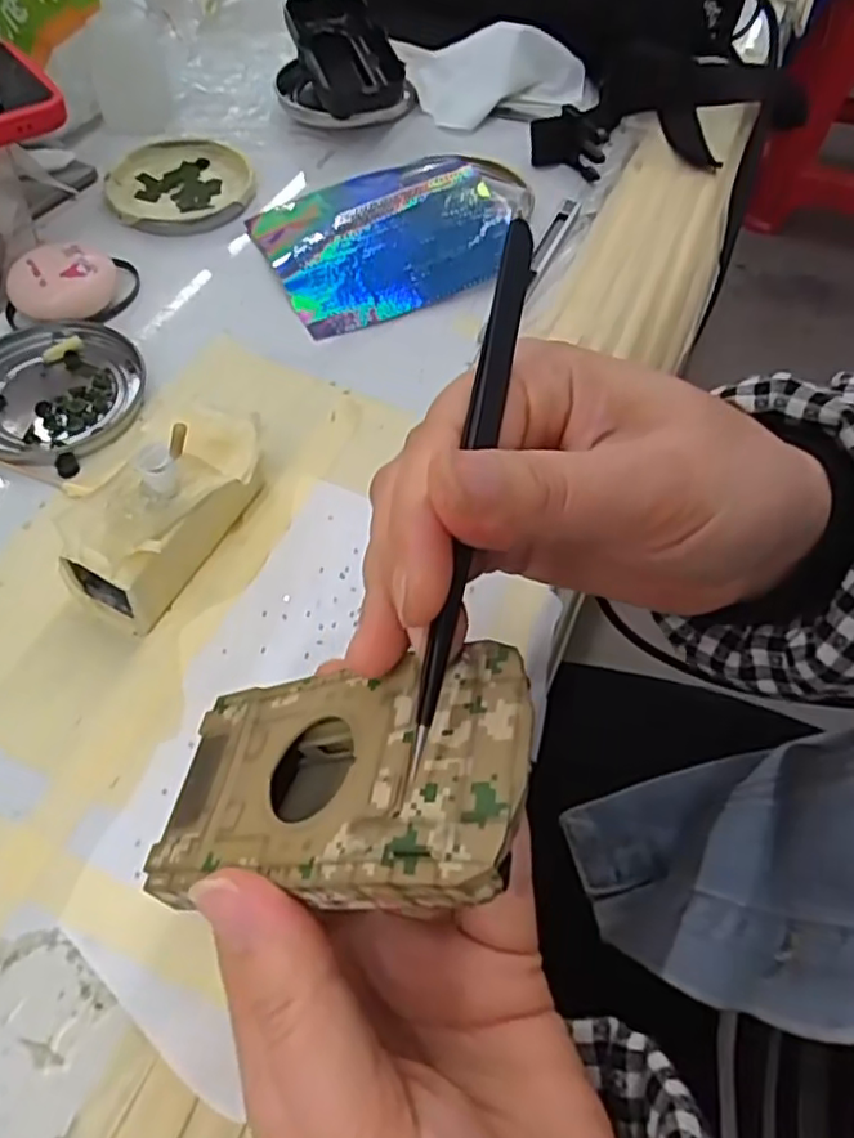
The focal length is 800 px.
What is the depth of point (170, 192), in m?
0.443
